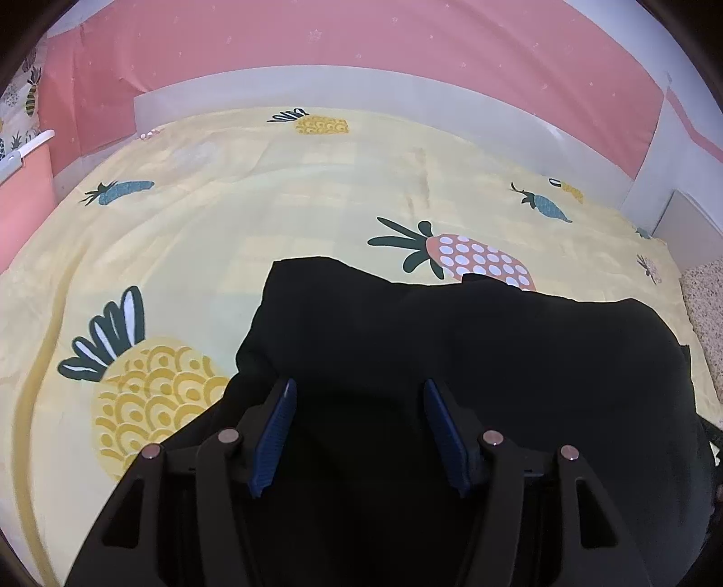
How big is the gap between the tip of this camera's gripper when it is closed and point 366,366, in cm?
1.0

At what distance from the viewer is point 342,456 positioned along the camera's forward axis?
106 millimetres

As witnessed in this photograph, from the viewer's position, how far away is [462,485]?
0.201ft

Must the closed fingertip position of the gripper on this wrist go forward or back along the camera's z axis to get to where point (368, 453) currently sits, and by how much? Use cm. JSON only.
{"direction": "back", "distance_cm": 2.4}

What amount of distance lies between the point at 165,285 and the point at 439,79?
28.48 inches

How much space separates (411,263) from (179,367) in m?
0.219

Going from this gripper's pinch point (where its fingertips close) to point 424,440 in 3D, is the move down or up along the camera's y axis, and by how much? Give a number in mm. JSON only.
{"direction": "down", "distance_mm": 22}

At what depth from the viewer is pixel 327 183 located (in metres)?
0.352

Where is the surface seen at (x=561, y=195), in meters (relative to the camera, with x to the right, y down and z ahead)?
(0.554, -0.310, 0.554)

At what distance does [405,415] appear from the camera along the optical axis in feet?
0.384

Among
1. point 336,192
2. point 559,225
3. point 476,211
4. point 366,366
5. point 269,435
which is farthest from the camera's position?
point 559,225

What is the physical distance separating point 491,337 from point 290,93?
0.723 meters

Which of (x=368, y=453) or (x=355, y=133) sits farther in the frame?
(x=355, y=133)

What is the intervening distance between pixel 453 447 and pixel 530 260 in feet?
1.108

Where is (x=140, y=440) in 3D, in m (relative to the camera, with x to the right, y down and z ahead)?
(-0.126, 0.076, 0.111)

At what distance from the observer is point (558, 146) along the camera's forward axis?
56.0cm

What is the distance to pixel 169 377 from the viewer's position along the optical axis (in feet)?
0.478

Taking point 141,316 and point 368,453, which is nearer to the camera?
point 368,453

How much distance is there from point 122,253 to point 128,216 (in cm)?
8.5

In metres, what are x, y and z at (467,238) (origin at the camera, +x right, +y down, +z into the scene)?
(0.136, -0.088, 0.318)

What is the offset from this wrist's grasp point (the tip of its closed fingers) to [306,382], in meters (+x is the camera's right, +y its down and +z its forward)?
(-0.023, -0.002, -0.007)

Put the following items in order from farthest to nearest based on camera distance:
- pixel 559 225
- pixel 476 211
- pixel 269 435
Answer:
pixel 559 225
pixel 476 211
pixel 269 435

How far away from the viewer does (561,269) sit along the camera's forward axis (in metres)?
0.327

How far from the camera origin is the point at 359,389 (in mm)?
123

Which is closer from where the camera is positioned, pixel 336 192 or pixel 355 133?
pixel 336 192

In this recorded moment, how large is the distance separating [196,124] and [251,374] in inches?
27.18

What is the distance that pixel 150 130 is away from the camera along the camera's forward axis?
49.5cm
